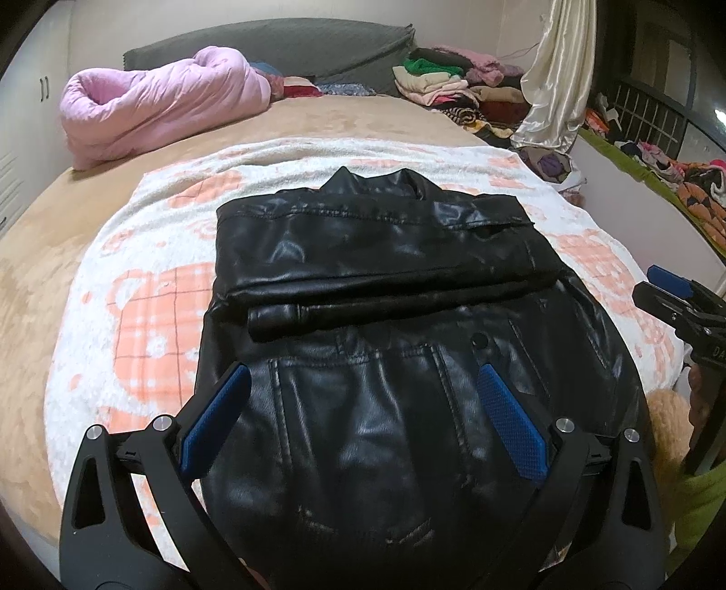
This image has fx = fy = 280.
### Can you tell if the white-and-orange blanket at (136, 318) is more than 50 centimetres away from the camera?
No

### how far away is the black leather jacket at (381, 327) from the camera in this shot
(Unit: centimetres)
23.6 centimetres

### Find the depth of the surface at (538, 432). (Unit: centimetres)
6.2 centimetres

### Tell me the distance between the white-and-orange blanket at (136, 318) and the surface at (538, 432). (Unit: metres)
0.322 metres

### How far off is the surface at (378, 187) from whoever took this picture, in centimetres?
43.5 centimetres

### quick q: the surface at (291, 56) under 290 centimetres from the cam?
Yes

